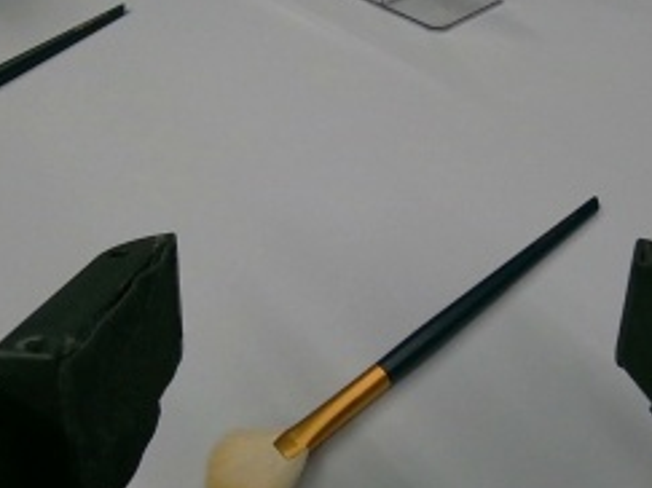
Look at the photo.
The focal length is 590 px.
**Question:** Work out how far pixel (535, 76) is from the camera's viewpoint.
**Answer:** around 10.7 in

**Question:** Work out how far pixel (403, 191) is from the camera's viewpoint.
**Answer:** around 8.8 in

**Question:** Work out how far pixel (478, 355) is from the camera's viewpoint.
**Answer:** around 6.9 in

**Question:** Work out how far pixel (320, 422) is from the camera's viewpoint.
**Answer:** around 6.2 in

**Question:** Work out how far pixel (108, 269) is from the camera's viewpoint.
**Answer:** around 3.3 in

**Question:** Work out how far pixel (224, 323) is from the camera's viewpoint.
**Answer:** around 7.5 in

